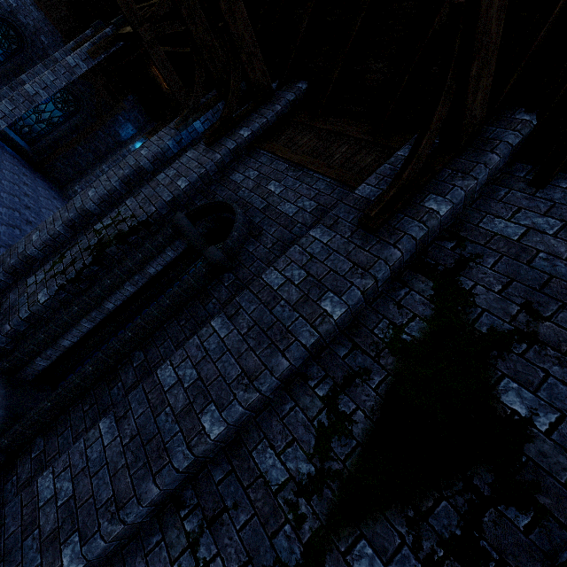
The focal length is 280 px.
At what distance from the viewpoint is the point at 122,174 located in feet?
20.5

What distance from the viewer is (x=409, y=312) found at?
2.66 metres

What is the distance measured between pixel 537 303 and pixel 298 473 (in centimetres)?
239

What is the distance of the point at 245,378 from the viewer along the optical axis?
2.57 metres

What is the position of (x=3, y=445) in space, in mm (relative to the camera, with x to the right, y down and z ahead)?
(-3238, 1867, 3273)

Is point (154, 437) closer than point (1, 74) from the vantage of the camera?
Yes

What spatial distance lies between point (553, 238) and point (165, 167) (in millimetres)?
6685

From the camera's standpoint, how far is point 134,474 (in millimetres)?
2469

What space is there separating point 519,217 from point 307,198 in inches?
94.7

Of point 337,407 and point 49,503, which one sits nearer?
point 337,407

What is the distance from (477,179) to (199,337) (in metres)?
3.29

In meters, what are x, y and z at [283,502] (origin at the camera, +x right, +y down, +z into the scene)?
(0.00, 1.72, 2.22)

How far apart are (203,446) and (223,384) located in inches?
20.1

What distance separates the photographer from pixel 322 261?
2.97 meters

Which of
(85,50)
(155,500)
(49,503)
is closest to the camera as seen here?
(155,500)

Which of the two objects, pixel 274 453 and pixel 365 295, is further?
pixel 365 295

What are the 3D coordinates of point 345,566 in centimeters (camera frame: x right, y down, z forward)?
(42, 190, 190)

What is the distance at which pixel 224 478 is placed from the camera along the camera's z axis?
2463mm

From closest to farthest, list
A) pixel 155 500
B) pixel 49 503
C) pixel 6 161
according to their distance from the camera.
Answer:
pixel 155 500
pixel 49 503
pixel 6 161

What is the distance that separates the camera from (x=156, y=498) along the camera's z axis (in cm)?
239

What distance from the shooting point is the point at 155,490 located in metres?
2.36

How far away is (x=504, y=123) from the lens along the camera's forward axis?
10.2ft

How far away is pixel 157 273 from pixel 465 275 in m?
4.29
